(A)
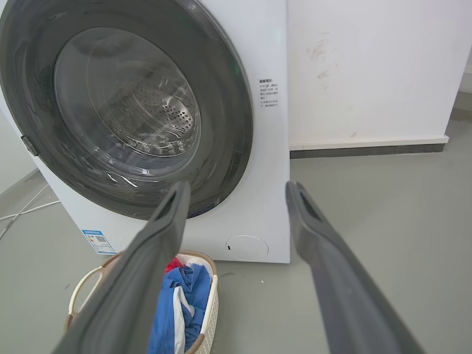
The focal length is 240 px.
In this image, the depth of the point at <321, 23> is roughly 83.0 cm.
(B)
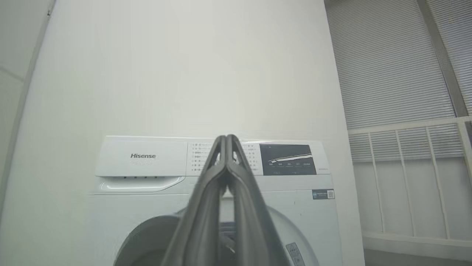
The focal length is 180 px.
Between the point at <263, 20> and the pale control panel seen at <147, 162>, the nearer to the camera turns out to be the pale control panel seen at <147, 162>.
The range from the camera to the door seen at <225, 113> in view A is 39.7 cm.
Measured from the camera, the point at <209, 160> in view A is 46.5 cm away.
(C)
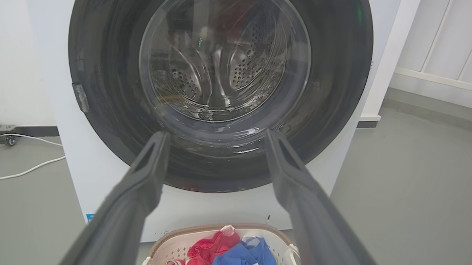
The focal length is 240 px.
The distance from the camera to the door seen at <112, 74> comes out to 37.5 cm.
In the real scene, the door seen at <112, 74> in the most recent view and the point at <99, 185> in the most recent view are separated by 25.6 cm, point to point.
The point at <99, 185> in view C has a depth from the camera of 50.0 cm.
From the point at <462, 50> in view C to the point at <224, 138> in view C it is 178.0 cm.
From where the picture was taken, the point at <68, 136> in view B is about 87.8 cm away.
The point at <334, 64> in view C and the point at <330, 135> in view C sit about 13.8 cm from each other.
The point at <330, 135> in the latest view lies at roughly 48.0 cm from the camera.
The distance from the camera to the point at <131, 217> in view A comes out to 57.9 cm.
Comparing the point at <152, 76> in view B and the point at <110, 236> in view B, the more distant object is the point at <152, 76> in view B.
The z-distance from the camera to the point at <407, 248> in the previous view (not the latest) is 140.0 cm.
